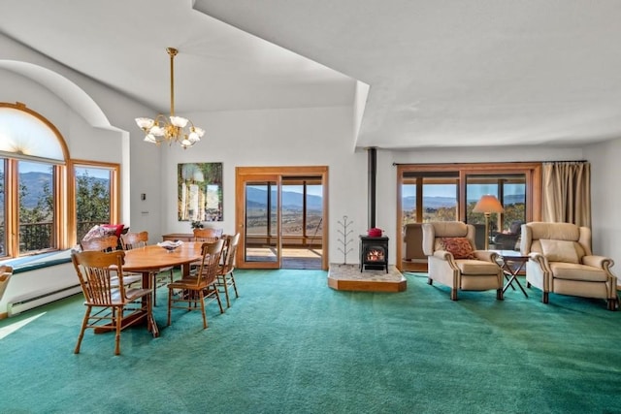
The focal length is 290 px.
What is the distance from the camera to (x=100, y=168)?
5.04 metres

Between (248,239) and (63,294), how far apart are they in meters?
3.01

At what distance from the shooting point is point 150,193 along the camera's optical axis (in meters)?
5.91

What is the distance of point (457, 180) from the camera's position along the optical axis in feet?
19.9

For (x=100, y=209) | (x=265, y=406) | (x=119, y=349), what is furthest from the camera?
(x=100, y=209)

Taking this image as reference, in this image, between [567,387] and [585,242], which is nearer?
[567,387]

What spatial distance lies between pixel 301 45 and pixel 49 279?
176 inches

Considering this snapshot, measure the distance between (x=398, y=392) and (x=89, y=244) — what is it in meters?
3.58

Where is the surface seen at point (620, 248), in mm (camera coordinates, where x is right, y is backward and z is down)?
(5008, -4695, 674)

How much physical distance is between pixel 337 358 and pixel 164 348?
5.29ft

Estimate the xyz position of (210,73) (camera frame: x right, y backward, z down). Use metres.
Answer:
(-1.45, -4.21, -1.94)

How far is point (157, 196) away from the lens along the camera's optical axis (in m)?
6.12

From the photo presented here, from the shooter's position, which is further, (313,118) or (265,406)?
(313,118)

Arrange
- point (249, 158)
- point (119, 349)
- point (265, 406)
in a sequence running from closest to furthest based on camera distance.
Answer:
point (265, 406) → point (119, 349) → point (249, 158)

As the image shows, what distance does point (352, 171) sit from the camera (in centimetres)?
584

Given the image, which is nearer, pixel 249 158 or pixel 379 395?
pixel 379 395

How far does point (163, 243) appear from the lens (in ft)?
12.5

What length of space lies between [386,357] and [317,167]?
3.96 metres

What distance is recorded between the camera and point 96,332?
9.88 ft

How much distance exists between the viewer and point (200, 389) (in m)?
2.14

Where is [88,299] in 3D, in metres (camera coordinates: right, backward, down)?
(-2.07, -2.72, 0.86)

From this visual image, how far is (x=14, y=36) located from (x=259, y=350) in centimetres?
444

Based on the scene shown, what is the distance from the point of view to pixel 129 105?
5.24 m
